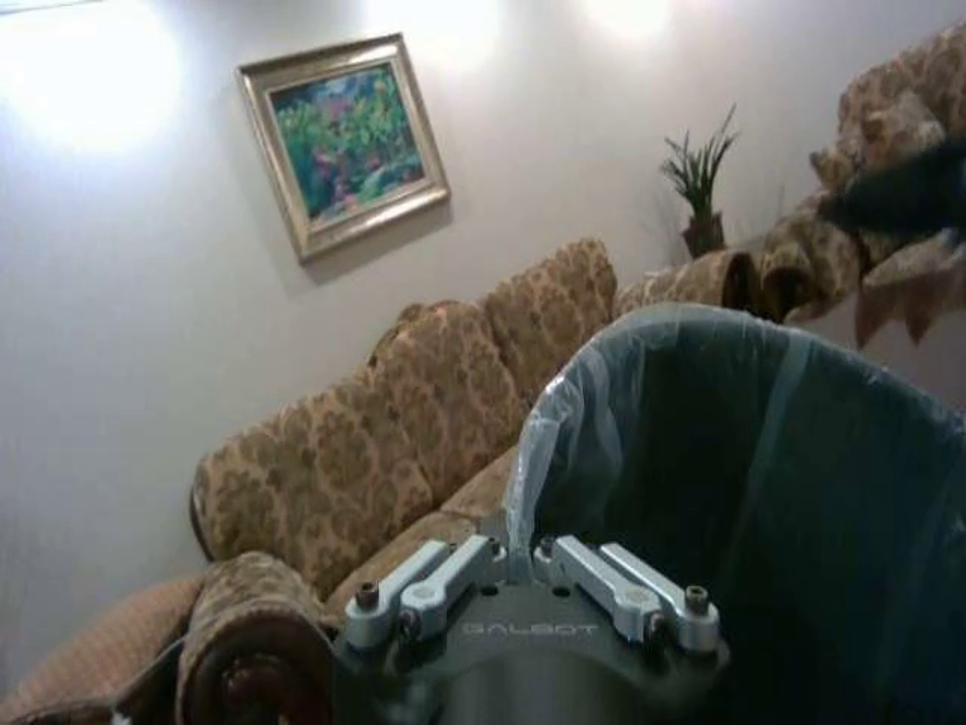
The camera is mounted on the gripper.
> Depth estimate for the framed painting, please.
(A) 1044cm
(B) 106cm
(C) 487cm
(D) 227cm
D
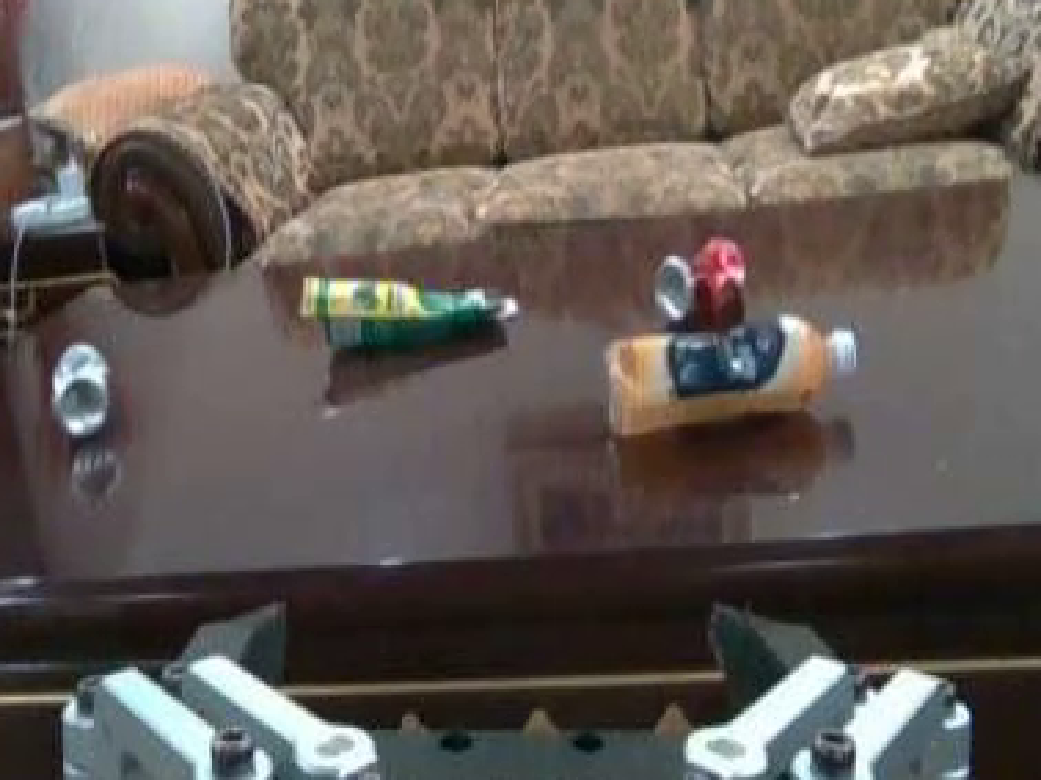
> Depth estimate for the bottle seen at x=766, y=365, please.
(A) 143cm
(B) 492cm
(C) 77cm
(D) 266cm
C
